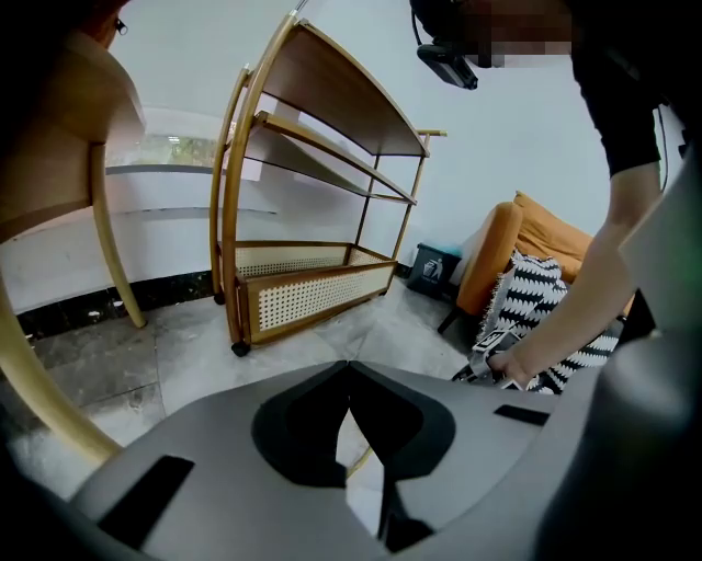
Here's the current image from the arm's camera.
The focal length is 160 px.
Question: Which of the point at (449, 158) and the point at (282, 294) is at the front, depth-wise? Reply in plain English.
Answer: The point at (282, 294).

Question: Measure how far the point at (236, 286) and the point at (324, 276) are from each other. Reply in plain English.
Answer: roughly 0.193 meters

Question: Figure out whether the point at (236, 286) or the point at (399, 343) is nearer the camera. Reply in plain English.
Answer: The point at (236, 286), I think.

Question: Which one's nearer, the point at (376, 155) or the point at (324, 276)? Reply in plain English.
Answer: The point at (324, 276), it seems.

Question: Can you tell how far the point at (217, 243) is from the camera? Reply in plain English.
Answer: The point at (217, 243) sits about 0.382 meters away.

Question: Let me check the distance from the point at (376, 155) to the point at (399, 343). Reply in plain English.
Answer: 0.831 meters or so.

Question: I'd like to know the distance between the point at (282, 294) and the point at (217, 243). Reply in plain English.
Answer: Just about 0.263 meters.

